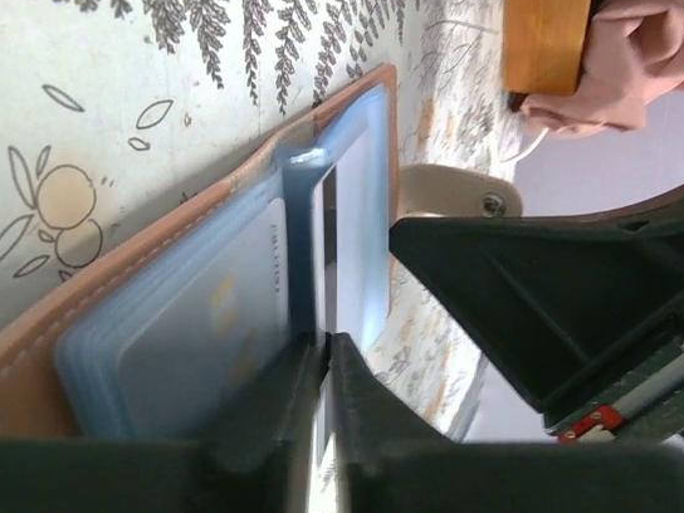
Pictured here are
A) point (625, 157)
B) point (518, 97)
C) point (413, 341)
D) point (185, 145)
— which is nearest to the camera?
point (185, 145)

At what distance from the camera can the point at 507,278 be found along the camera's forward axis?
18.4 centimetres

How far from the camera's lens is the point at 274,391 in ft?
0.321

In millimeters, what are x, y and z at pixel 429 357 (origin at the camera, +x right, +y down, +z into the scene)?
(57, 66, 353)

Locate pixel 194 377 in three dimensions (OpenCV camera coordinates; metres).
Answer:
(-0.026, 0.021, 0.094)

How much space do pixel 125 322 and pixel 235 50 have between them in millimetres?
60

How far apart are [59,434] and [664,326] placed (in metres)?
0.161

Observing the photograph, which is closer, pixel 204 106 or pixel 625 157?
pixel 204 106

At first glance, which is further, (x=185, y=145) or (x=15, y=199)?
(x=185, y=145)

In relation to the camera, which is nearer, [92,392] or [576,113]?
[92,392]

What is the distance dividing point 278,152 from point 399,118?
0.090m

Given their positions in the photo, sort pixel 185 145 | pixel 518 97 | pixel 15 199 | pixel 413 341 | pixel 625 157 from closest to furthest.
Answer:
pixel 15 199 < pixel 185 145 < pixel 413 341 < pixel 518 97 < pixel 625 157

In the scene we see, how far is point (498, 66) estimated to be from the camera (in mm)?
360

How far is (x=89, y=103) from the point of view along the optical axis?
3.13 inches

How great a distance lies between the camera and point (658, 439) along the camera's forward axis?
0.160 m

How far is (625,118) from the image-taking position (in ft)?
1.136

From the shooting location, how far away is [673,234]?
16.0cm

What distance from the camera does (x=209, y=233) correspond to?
9.9cm

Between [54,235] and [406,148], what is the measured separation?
6.39 inches

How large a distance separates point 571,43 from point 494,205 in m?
0.191

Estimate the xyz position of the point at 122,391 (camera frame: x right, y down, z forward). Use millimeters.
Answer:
(-31, 19, 76)

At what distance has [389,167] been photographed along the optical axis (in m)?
0.188

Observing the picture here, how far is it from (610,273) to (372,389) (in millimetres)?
107
